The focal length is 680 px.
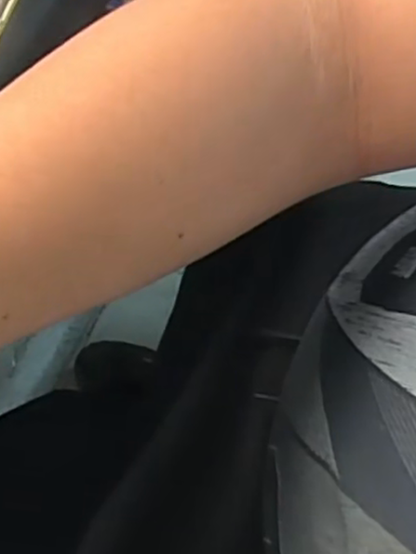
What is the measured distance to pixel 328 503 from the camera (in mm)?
324

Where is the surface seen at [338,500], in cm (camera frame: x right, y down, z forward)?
(5.4, 9.5, 31.6)

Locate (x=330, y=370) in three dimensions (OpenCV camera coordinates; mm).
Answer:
(59, 45, 359)

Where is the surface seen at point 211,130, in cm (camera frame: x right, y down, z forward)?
(0.1, -5.2, 23.9)

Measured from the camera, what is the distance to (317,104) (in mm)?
259

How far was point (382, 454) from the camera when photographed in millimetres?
309

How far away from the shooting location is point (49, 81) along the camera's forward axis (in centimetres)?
23.2

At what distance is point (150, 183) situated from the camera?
237mm

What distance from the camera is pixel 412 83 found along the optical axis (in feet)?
0.824

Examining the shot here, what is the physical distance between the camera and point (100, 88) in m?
0.228

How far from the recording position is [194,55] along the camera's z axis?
23.6cm

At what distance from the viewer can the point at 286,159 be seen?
0.878 ft
